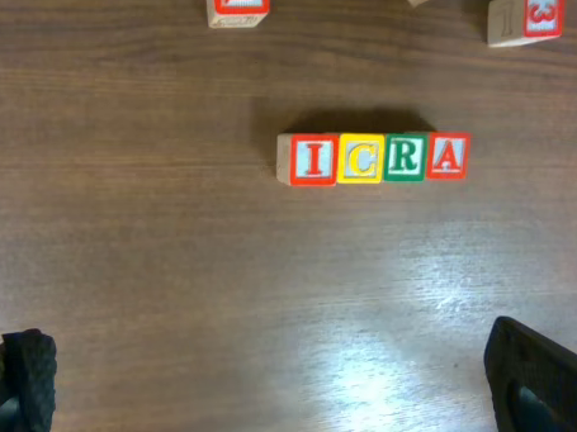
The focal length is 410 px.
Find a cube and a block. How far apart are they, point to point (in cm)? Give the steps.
Cube: pixel (306, 151), depth: about 24.3 cm
Block: pixel (526, 14), depth: about 25.8 cm
Difference in the image plane: about 16.8 cm
Depth difference = 25.8 - 24.3 = 1.5 cm
Distance = sqrt(difference in the image plane^2 + depth difference^2) = sqrt(16.8^2 + 1.5^2) = 16.9 cm
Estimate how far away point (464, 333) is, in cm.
33.4
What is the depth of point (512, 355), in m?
0.079
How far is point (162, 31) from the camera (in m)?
0.242
